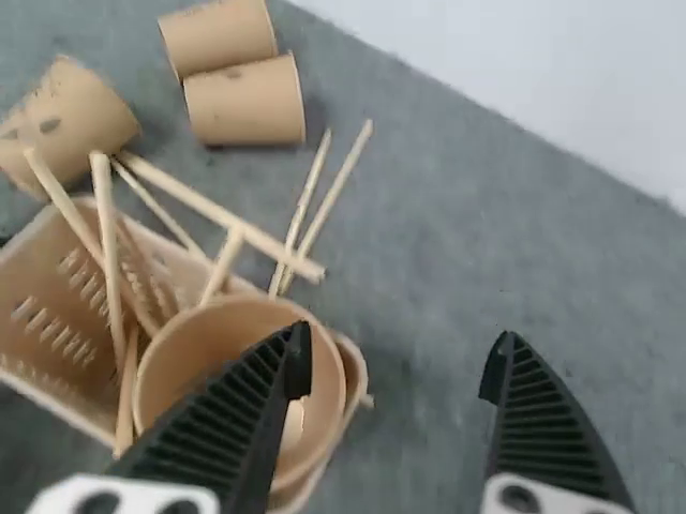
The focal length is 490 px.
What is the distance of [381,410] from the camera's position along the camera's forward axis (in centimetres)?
34.6

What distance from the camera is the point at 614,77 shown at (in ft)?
1.420

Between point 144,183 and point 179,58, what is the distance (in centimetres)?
11.3

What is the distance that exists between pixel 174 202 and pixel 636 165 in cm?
43.5

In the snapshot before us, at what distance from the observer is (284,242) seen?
1.297 ft

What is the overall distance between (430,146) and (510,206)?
3.72 inches

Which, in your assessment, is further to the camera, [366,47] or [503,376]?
[366,47]

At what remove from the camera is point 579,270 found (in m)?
0.430

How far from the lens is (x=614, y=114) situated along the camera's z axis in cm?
45.6

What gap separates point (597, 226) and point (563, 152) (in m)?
0.088

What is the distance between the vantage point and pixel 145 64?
474 mm

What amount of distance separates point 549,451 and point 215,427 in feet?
0.202

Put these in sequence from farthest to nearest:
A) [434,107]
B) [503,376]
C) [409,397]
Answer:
[434,107]
[409,397]
[503,376]

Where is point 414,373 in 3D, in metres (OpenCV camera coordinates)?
(0.057, 0.086, 0.362)

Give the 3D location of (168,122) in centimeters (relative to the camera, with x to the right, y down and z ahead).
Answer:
(-15.2, -12.1, 43.7)

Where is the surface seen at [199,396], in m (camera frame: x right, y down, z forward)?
(-0.028, 0.028, 0.099)

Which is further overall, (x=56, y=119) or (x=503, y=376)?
(x=56, y=119)

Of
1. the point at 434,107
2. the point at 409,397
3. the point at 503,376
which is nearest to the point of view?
the point at 503,376

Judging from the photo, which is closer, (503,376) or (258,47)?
(503,376)

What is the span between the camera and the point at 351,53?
0.510 m

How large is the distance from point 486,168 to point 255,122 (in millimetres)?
222

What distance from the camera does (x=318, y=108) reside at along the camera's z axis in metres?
0.466

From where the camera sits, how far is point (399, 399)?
1.152ft
